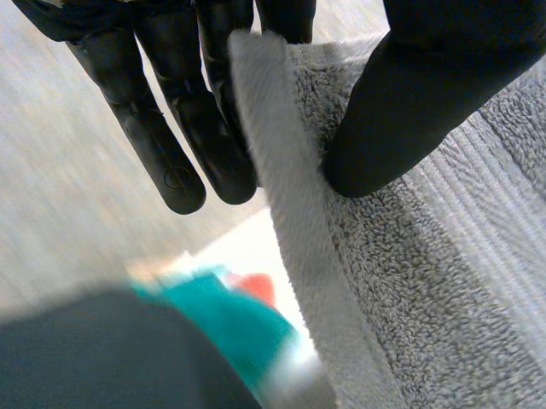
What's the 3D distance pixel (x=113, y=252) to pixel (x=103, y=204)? 80 mm
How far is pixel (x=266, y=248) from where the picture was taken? 506 mm
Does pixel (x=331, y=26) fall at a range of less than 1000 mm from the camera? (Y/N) Y
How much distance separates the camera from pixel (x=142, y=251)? 550 mm
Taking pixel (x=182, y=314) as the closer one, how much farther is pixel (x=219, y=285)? 66 mm
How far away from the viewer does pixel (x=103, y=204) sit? 517 mm
